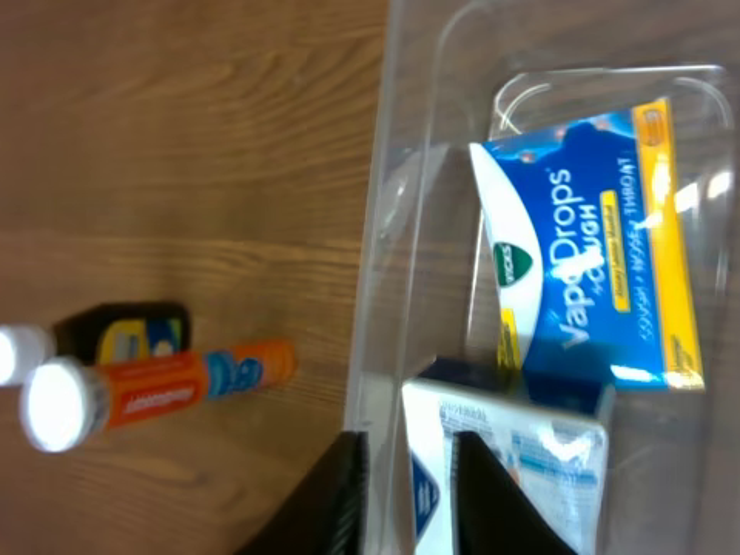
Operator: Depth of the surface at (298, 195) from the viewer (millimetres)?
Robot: 319
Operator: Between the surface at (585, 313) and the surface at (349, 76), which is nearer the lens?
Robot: surface at (585, 313)
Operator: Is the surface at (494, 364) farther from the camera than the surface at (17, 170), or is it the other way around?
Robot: surface at (17, 170)
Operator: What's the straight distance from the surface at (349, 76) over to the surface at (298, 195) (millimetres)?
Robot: 78
